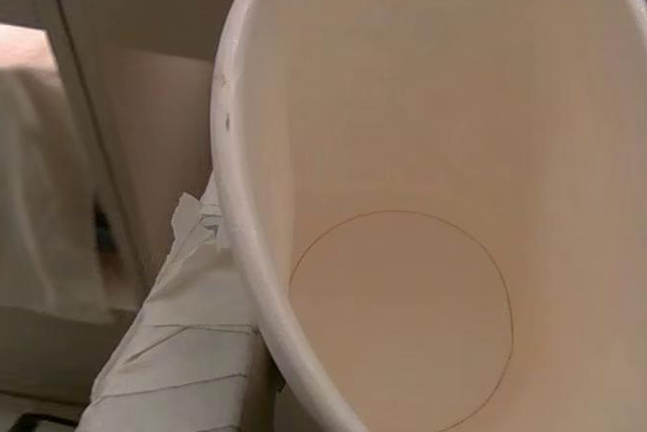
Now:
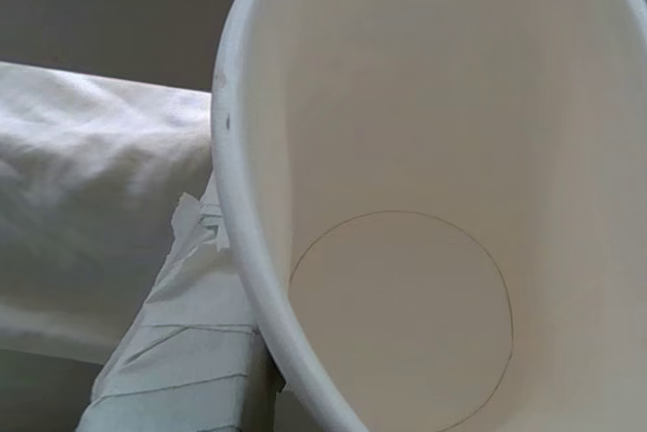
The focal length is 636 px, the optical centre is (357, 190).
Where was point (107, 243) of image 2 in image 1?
out of view
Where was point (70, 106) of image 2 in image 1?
out of view
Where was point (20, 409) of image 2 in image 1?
out of view
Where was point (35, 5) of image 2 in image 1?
out of view
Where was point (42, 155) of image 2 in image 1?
out of view
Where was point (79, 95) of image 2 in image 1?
out of view
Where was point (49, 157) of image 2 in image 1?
out of view
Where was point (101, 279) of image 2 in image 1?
out of view
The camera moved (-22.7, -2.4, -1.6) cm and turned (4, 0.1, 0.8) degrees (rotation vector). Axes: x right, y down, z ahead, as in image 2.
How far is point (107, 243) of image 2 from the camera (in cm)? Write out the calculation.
In image 1: out of view, so can't triangulate
Estimated depth ≈ 68.5 cm
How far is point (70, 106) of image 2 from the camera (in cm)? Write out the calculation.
In image 1: out of view, so can't triangulate
Estimated depth ≈ 68.2 cm
